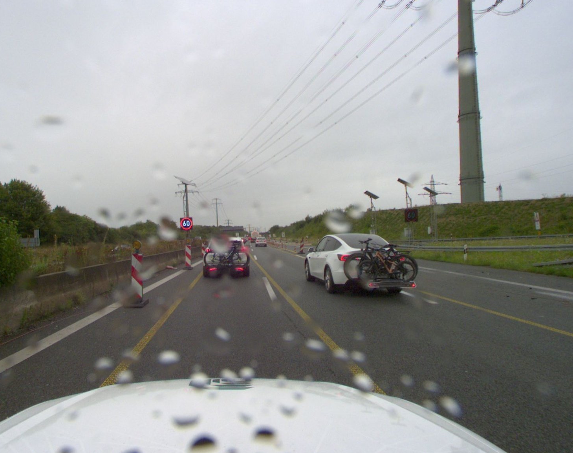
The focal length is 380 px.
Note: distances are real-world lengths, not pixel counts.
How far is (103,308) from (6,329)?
2.35 meters

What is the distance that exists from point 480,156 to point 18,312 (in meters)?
82.8

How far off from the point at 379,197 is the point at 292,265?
25920 millimetres

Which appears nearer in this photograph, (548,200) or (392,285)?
(392,285)

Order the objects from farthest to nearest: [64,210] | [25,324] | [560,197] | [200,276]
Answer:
[64,210]
[560,197]
[200,276]
[25,324]

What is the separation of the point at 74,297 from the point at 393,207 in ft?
250

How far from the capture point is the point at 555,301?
9605 mm

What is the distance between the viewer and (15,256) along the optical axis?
18.9 feet

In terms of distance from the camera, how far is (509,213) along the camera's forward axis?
58953 millimetres

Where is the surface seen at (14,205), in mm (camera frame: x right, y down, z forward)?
(-43169, -3403, 53598)

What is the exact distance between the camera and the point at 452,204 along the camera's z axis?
67.5m

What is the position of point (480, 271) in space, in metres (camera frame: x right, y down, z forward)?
(7.37, 1.78, 16.72)

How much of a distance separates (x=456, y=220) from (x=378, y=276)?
58950 mm

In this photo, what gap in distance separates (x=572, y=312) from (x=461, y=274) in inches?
313

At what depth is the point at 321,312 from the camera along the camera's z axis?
776 cm

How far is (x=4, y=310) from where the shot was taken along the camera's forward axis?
5634 millimetres

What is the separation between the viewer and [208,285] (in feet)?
39.1

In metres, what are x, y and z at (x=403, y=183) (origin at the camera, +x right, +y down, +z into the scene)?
(10.09, -3.84, 37.28)

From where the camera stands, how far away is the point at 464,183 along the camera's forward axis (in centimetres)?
7918

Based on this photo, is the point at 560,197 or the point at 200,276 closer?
the point at 200,276

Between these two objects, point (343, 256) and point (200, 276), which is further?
point (200, 276)

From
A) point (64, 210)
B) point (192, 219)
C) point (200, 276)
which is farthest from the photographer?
point (64, 210)

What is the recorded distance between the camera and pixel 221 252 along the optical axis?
13599 millimetres
